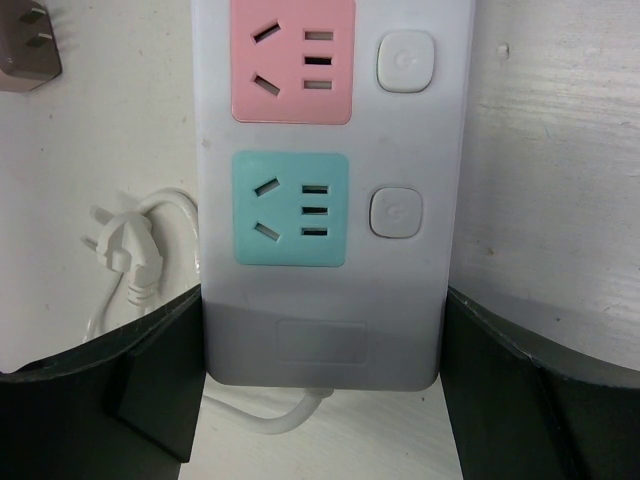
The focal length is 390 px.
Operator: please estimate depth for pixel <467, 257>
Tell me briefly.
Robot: Along the camera's viewing axis, pixel <467, 257> is 14.6 cm out.
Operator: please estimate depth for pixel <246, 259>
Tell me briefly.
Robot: Along the camera's viewing axis, pixel <246, 259> is 12.1 cm out.
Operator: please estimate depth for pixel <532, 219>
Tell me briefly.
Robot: Along the camera's viewing axis, pixel <532, 219> is 13.3 cm out.
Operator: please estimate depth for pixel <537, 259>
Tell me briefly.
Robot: Along the camera's viewing axis, pixel <537, 259> is 13.5 cm out.
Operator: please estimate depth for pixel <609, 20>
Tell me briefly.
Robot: Along the camera's viewing axis, pixel <609, 20> is 11.3 cm out.
